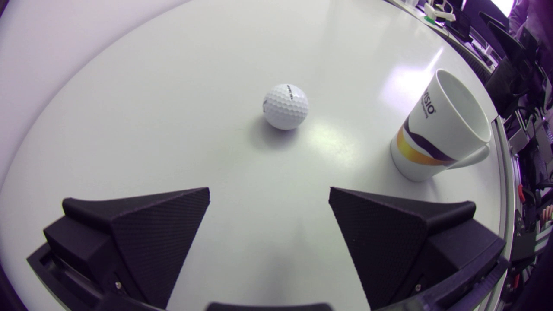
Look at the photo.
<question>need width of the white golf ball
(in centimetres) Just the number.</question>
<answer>4.1</answer>
